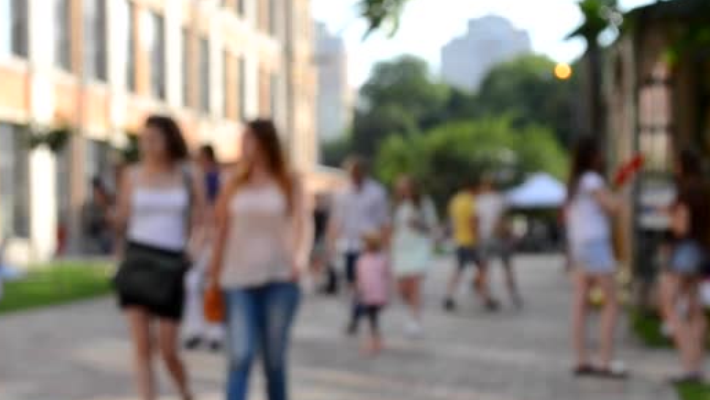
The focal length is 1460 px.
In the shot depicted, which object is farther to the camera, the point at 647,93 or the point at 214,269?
the point at 647,93

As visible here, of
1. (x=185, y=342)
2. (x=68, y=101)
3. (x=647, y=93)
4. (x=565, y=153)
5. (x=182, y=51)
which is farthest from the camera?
(x=565, y=153)

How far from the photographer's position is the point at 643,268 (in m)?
15.1

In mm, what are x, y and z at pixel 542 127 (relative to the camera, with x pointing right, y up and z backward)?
(10240, 3953, -79629)

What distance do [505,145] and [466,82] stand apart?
65.1 metres

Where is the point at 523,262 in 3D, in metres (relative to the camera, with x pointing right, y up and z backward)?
(4.45, -1.66, -38.54)

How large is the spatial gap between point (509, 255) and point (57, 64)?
63.8 feet

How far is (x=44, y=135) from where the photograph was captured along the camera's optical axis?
26.1m

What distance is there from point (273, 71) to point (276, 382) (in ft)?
178

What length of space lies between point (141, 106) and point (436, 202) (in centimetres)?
3032

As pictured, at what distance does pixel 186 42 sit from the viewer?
46.5m

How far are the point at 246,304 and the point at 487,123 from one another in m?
65.0

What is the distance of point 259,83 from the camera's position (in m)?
58.5

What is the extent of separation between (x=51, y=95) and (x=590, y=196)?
86.7 feet

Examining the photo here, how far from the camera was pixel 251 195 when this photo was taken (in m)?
6.97

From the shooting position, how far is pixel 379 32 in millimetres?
3966

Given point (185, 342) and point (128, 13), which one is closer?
point (185, 342)

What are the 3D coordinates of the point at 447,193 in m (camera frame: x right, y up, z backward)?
(4.38, 0.29, -69.12)

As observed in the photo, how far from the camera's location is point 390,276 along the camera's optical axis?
1317cm

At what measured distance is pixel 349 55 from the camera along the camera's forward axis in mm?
4523

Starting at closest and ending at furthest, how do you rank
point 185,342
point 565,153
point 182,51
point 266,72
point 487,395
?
1. point 487,395
2. point 185,342
3. point 182,51
4. point 266,72
5. point 565,153

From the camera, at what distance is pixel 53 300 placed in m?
20.0
